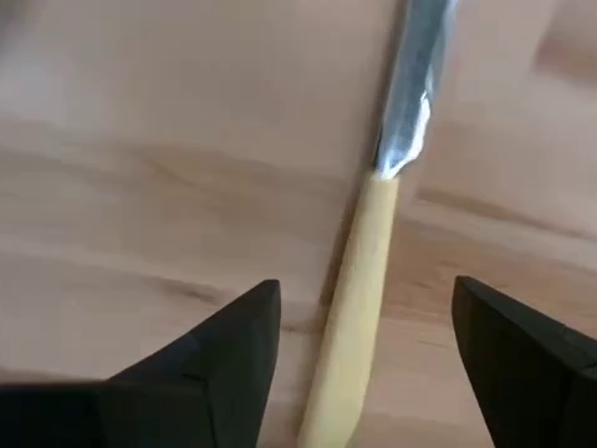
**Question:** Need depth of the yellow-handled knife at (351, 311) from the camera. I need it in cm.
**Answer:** 13.5cm

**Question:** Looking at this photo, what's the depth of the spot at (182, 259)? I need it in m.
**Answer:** 0.129m

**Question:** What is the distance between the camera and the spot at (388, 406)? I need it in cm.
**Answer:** 15.4cm

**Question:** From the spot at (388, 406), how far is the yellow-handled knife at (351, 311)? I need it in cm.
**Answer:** 4.9cm

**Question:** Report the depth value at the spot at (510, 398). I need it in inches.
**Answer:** 2.9in

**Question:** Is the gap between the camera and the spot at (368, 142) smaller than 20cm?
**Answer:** yes

